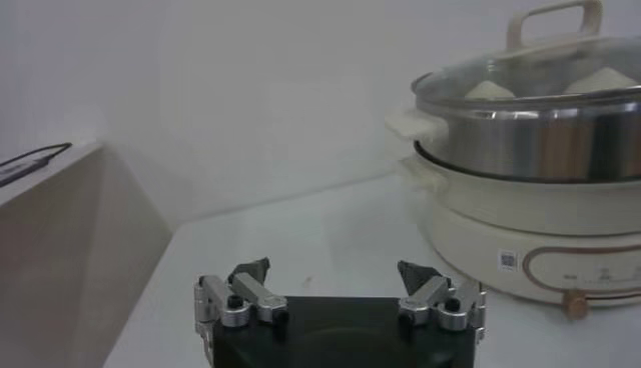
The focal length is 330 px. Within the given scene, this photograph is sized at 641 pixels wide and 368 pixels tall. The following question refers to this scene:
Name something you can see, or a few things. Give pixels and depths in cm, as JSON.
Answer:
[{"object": "steamer", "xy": [522, 189], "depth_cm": 28.7}]

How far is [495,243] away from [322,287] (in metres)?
0.214

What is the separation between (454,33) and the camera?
1.948 ft

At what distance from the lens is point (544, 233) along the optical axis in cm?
30.1

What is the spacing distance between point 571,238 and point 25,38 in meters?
0.789

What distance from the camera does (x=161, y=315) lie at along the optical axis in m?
0.441

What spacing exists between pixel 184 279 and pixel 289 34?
43.8 cm

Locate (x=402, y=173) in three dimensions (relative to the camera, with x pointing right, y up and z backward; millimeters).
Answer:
(97, 14, -397)

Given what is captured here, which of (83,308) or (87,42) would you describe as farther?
(83,308)

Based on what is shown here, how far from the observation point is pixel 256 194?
679mm

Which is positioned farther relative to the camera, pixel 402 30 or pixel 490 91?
pixel 402 30

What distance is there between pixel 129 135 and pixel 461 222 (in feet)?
1.895

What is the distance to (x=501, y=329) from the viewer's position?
0.326m

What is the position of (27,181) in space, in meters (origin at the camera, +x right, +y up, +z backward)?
(-0.376, 0.005, -0.416)

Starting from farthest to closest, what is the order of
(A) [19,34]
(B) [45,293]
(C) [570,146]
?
(B) [45,293] → (A) [19,34] → (C) [570,146]

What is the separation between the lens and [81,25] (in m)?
0.525

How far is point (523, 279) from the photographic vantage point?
0.329m

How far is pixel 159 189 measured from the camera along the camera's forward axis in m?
0.651
